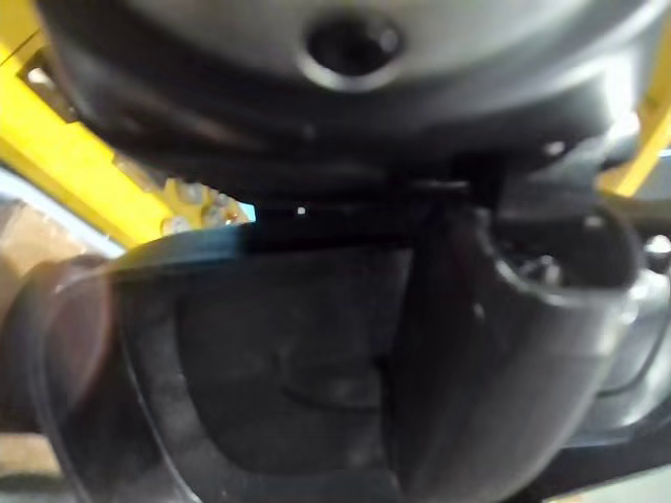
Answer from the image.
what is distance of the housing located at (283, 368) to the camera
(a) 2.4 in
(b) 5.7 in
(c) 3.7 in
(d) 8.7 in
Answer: (c)
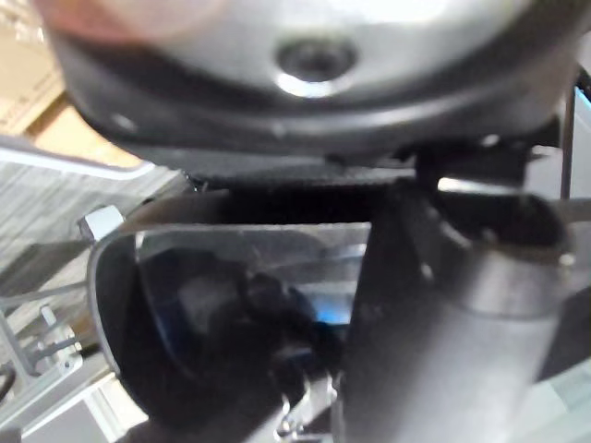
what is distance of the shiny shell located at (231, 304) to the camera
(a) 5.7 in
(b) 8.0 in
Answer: (a)
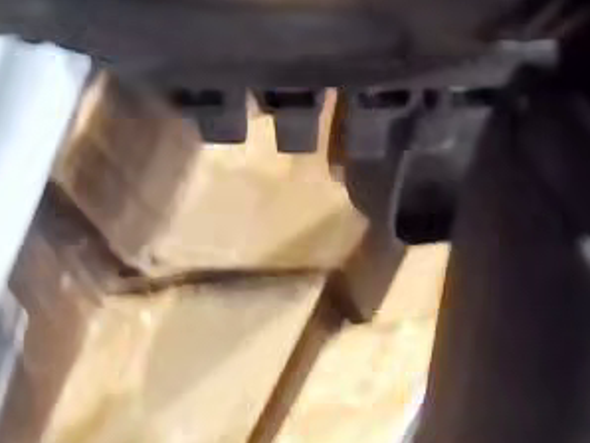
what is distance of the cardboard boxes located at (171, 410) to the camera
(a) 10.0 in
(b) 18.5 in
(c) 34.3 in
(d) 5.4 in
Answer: (a)
